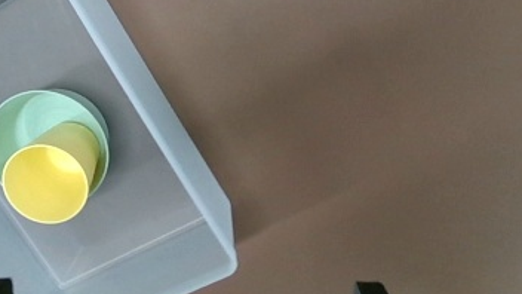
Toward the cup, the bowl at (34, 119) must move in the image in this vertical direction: down.
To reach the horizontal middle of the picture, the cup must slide right.
